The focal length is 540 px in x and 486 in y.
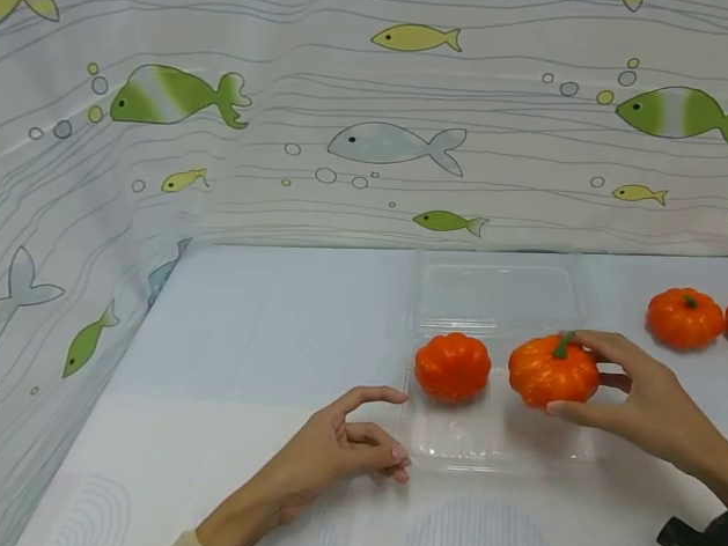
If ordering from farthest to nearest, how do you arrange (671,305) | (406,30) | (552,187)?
(552,187) > (671,305) > (406,30)

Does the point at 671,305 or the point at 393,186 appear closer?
the point at 671,305

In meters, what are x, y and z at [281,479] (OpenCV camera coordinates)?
(-0.065, 0.186, 0.461)

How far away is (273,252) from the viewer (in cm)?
80.3

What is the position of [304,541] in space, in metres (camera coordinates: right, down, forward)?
(-0.051, 0.269, 0.510)

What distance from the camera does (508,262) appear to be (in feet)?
2.396

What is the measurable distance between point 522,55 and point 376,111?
6.91 inches

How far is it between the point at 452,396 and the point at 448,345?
0.202 ft

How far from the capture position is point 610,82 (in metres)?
0.557

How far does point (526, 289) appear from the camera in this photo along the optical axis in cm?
68.6

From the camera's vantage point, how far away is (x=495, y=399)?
1.915 feet

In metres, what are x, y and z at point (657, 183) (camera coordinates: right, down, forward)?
(0.371, -0.126, 0.641)

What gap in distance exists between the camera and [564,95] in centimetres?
57.7

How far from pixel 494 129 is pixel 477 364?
0.307 meters

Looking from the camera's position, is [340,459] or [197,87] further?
[197,87]

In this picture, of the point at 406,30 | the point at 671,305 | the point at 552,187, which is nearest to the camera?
the point at 406,30

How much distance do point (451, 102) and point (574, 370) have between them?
356 millimetres

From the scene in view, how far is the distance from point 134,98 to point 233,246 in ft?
0.912

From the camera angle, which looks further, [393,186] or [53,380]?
[393,186]

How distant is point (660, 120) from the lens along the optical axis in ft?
1.899

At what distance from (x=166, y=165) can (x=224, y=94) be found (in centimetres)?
12.8

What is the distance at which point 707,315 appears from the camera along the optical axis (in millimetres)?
579

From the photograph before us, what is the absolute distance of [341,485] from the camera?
0.547m
